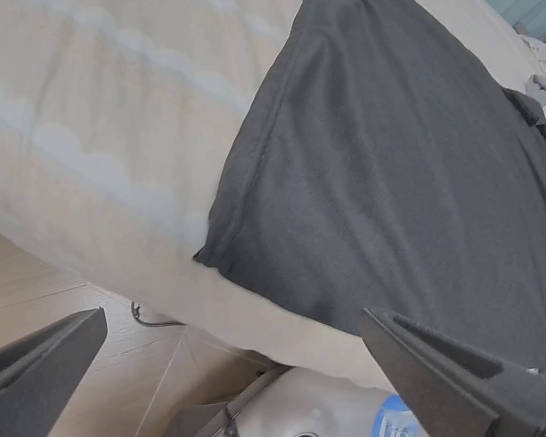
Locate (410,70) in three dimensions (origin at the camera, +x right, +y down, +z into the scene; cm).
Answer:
(13.5, -13.5, 22.9)

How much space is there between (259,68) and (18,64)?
14.4cm

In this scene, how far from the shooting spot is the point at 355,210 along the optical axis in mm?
154

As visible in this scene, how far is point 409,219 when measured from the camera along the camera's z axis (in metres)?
0.171

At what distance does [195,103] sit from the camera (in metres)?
0.135

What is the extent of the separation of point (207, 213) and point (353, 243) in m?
0.079

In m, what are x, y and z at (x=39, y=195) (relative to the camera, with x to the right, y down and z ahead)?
(-0.111, -0.008, 0.104)

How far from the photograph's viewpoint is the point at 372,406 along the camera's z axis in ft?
1.071

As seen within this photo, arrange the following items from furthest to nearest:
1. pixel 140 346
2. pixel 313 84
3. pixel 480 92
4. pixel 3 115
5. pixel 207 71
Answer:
pixel 140 346 → pixel 480 92 → pixel 313 84 → pixel 207 71 → pixel 3 115

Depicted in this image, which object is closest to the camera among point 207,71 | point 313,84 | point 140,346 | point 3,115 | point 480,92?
point 3,115

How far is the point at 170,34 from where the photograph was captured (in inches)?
5.46

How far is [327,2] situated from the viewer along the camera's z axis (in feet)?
0.684

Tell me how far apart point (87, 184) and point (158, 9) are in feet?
0.417

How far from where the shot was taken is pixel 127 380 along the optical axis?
43.8 cm

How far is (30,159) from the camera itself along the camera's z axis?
3.86 inches

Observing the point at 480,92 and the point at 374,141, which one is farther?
the point at 480,92

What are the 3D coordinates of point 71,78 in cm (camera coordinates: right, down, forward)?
(-10.2, -7.0, 10.7)

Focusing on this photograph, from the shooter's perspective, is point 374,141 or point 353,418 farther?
point 353,418

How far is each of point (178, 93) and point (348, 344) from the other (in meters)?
0.169

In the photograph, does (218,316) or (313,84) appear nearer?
(218,316)

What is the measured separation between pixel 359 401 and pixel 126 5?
1.519 feet

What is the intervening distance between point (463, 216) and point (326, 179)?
0.136 metres

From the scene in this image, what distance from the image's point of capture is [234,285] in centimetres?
12.9
